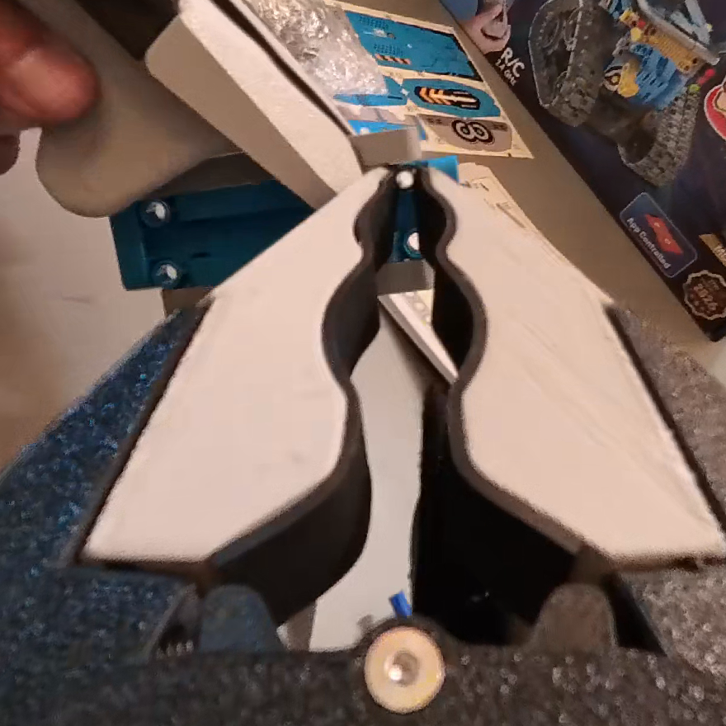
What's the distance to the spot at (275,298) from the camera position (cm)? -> Roughly 9.8 cm.
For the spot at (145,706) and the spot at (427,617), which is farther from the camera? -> The spot at (427,617).
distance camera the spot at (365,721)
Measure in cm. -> Roughly 5.5 cm.
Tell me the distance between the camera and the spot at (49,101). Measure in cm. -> Roughly 13.7 cm.
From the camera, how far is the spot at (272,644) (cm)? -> Roughly 6.3 cm.
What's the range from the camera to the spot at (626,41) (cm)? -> Roughly 36.5 cm.
